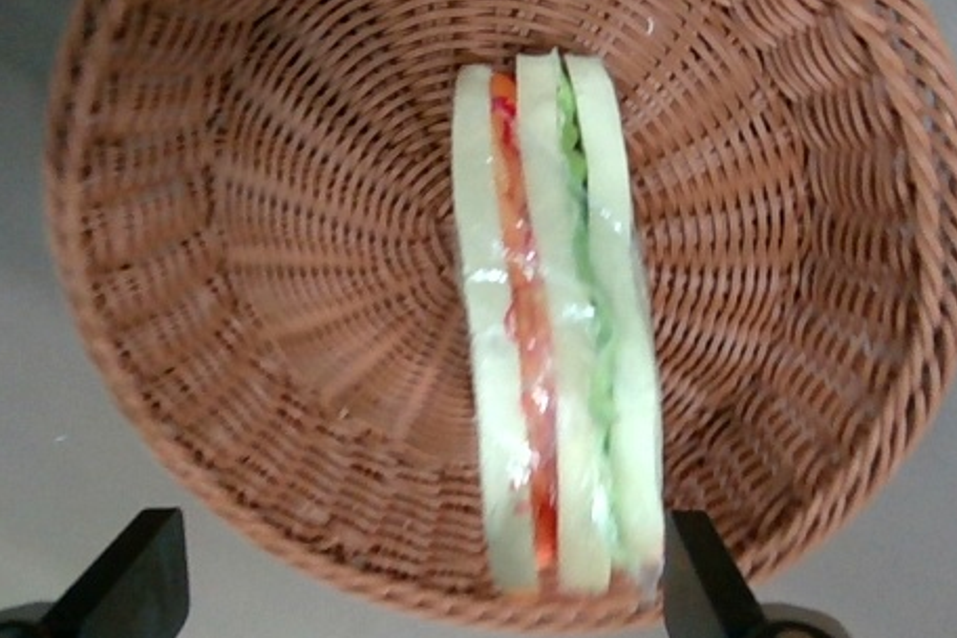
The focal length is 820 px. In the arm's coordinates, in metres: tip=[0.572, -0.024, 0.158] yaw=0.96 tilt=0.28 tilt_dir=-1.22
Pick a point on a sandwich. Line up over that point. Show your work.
Sandwich: at (555, 334)
Spot straight below the gripper: (481, 372)
Offset right in the image ~ 0.019 m
Offset up in the image ~ 0.010 m
Image right, in the arm's axes = (cos(yaw), sin(yaw)) = (cos(0.96), sin(0.96)) = (0.574, 0.819)
Image up, in the arm's axes = (-sin(yaw), cos(yaw)) = (-0.819, 0.574)
Move = offset right * image right + offset up * image up = 0.019 * (0.574, 0.819) + 0.010 * (-0.819, 0.574) = (0.003, 0.021) m
Goal = tip + move = (0.572, -0.024) + (0.003, 0.021) = (0.575, -0.003) m
Length of the move = sqrt(0.003**2 + 0.021**2) = 0.021 m
Lined up to begin with (within 0.02 m)? 0.021 >= 0.02, so no
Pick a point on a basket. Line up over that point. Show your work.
Basket: at (257, 208)
Spot straight below the gripper: (481, 372)
Offset right in the image ~ -0.099 m
Offset up in the image ~ 0.012 m
Image right, in the arm's axes = (cos(yaw), sin(yaw)) = (cos(0.96), sin(0.96)) = (0.574, 0.819)
Image up, in the arm's axes = (-sin(yaw), cos(yaw)) = (-0.819, 0.574)
Move = offset right * image right + offset up * image up = -0.099 * (0.574, 0.819) + 0.012 * (-0.819, 0.574) = (-0.067, -0.074) m
Goal = tip + move = (0.572, -0.024) + (-0.067, -0.074) = (0.505, -0.098) m
Length of the move = sqrt((-0.067)**2 + (-0.074)**2) = 0.100 m
Lined up to begin with (within 0.02 m)? 0.100 >= 0.02, so no
